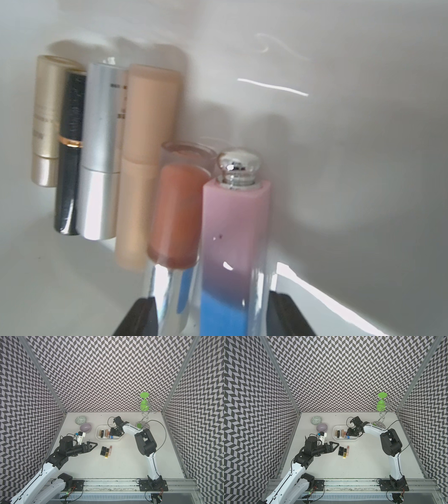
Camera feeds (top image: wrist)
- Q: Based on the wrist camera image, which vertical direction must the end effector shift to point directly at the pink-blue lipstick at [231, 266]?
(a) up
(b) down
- (a)
